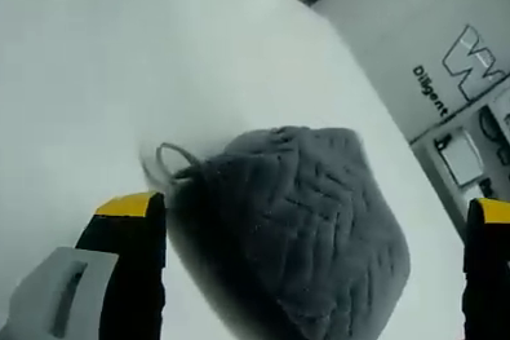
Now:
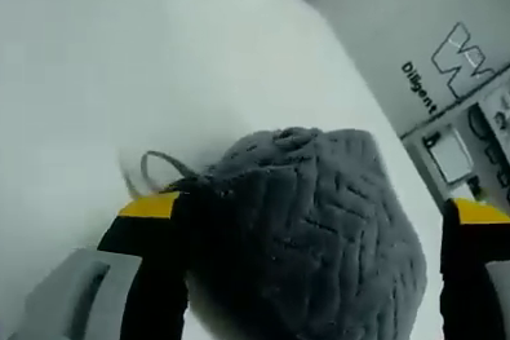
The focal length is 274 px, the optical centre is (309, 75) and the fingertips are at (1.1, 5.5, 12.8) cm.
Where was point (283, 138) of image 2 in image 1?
[276, 134]
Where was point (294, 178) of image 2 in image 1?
[277, 164]
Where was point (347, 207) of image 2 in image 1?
[325, 191]
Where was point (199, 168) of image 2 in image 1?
[204, 157]
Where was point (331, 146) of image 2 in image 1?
[314, 141]
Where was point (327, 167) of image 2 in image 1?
[308, 157]
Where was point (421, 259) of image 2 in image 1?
[402, 245]
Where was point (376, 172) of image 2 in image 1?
[359, 164]
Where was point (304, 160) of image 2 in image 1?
[286, 151]
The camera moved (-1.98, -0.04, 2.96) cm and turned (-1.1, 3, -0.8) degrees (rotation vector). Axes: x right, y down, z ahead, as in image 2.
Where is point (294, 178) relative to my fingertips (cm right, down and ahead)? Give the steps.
Match in image 1: (277, 164)
Lens distortion: small
Corrected for the turn = (277, 164) rotated by (1.1, -3, 0.8) degrees = (261, 158)
Parallax in x = 261 − 294 = -33 px
Pixels from centre = 261 − 309 = -48 px
Depth = (focal length × move right − pixels from centre × move ahead) / parallax = (274 × (-1.98) − (-48) × 2.96) / (-33) = (-542.52 − (-142.08)) / (-33) = -400.44 / (-33) = 12.1 cm
Right of the camera ≈ -0.7 cm
Down from the camera ≈ 4.8 cm
Offset = (right, down, depth) − fingertips = (-0.7, 4.8, 12.1) − (1.1, 5.5, 12.8) = (-1.8, -0.7, -0.7) cm
Would closing now pinch that exact spot? yes
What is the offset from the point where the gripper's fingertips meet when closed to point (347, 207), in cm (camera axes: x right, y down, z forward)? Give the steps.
Match in image 1: (325, 191)
Lens distortion: noticeable, but triangulation still works here
Corrected for the turn = (325, 191) rotated by (1.1, -3, 0.8) degrees = (309, 185)
Parallax in x = 309 − 347 = -38 px
Pixels from centre = 309 − 309 = 0 px
Depth = (focal length × move right − pixels from centre × move ahead) / parallax = (274 × (-1.98) − 0 × 2.96) / (-38) = (-542.52 − 0) / (-38) = -542.52 / (-38) = 14.3 cm
Right of the camera ≈ 2.2 cm
Down from the camera ≈ 7.5 cm
Offset = (right, down, depth) − fingertips = (2.2, 7.5, 14.3) − (1.1, 5.5, 12.8) = (1.1, 2.0, 1.5) cm
Would closing now pinch that exact spot? no
